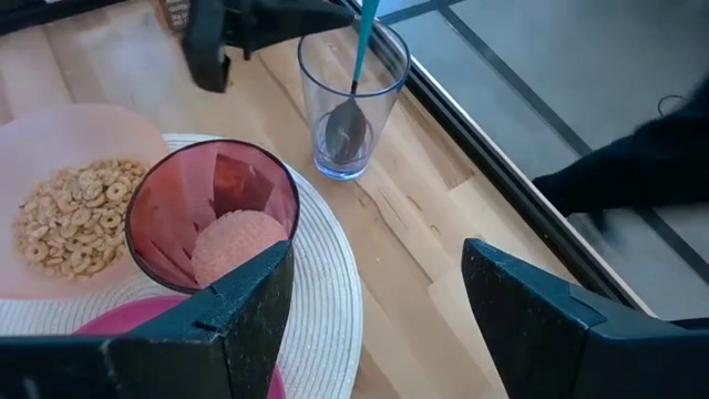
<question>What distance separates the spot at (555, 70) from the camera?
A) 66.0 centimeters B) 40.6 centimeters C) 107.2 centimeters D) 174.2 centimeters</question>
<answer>D</answer>
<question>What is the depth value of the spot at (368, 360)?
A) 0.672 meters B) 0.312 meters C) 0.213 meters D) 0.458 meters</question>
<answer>B</answer>
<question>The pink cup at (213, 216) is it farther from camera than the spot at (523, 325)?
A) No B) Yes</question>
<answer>B</answer>
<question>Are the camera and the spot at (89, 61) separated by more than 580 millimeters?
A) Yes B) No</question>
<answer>B</answer>
